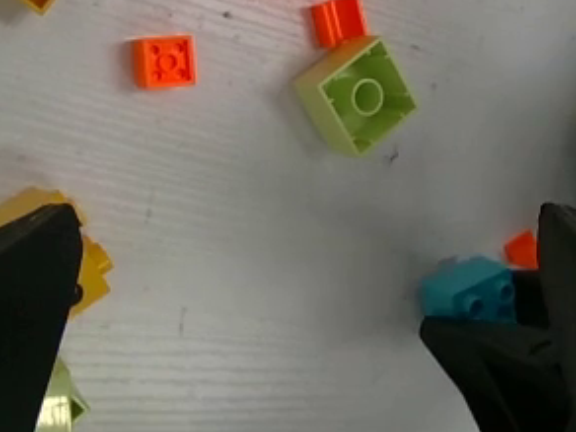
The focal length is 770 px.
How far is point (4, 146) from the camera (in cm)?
23.1
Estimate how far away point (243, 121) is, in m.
0.271
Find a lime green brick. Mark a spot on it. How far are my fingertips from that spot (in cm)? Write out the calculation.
Where the fingertips would meet: at (302, 221), depth ≈ 14.9 cm
Lime green brick: at (356, 97), depth ≈ 27.8 cm
Ahead = object depth - fingertip depth = 27.8 - 14.9 = 12.9 cm
Right of the fingertips ≈ 1.4 cm
Down from the fingertips ≈ -3.0 cm
Straight-line distance = √(ahead² + right² + down²) = √(12.9² + 1.4² + (-3.0)²) = 13.3 cm
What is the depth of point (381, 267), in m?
0.308
